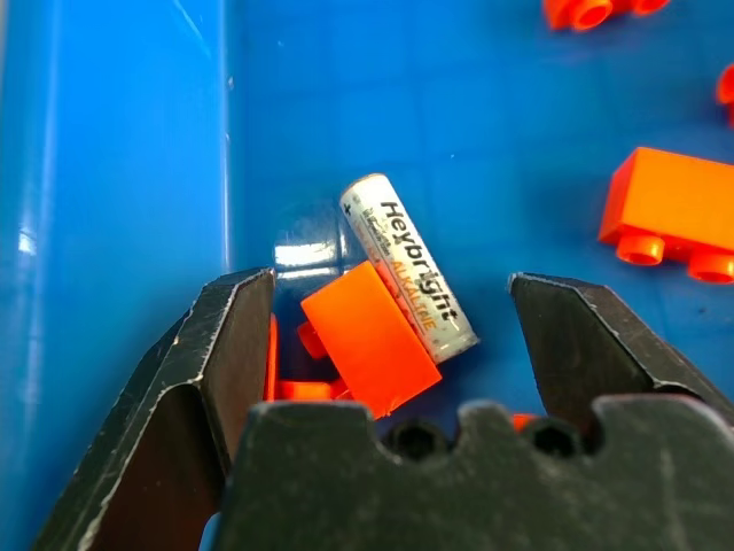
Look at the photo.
Weighing the orange brick at (369, 338) against point (423, 31) for camera distance, the nearer is the orange brick at (369, 338).
Weighing the battery at (410, 281) against point (532, 277) for camera distance, the nearer is point (532, 277).
Weighing point (496, 225) against point (410, 386) for camera distance, the nearer is point (410, 386).
Weighing point (276, 149) against point (630, 212) for camera distance, the nearer is point (630, 212).
Going straight from the battery at (410, 281) to the orange brick at (369, 338) covers 19 mm.
The range from the camera to point (474, 265) is 123 mm.
Going straight from point (410, 386) to point (496, 225) covers 51 mm.
